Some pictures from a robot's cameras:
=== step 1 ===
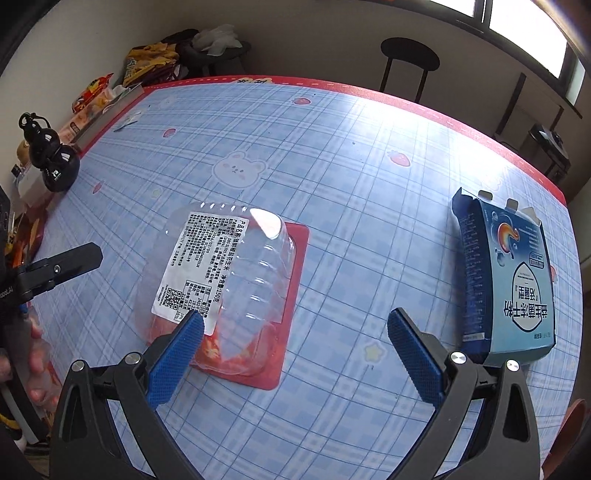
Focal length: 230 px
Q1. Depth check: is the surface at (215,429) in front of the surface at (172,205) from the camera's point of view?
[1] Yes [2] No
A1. [1] Yes

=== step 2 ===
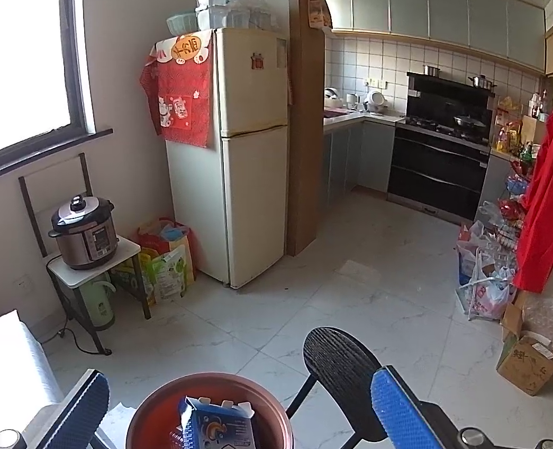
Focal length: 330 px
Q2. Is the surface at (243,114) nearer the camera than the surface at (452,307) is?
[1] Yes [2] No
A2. [1] Yes

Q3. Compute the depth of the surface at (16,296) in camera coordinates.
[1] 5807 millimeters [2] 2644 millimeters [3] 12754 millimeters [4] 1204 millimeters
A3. [4] 1204 millimeters

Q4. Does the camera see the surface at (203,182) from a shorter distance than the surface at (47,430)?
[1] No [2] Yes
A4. [1] No

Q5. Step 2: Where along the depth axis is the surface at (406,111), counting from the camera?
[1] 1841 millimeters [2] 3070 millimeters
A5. [2] 3070 millimeters

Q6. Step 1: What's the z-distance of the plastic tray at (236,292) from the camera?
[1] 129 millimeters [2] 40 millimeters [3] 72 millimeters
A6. [1] 129 millimeters

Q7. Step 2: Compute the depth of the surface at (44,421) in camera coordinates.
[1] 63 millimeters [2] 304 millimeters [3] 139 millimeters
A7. [1] 63 millimeters

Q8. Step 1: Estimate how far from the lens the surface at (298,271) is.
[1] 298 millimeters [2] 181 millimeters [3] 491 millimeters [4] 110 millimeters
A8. [2] 181 millimeters

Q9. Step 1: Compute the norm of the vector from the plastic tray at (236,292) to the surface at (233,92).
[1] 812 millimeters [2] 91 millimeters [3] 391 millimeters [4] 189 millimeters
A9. [3] 391 millimeters

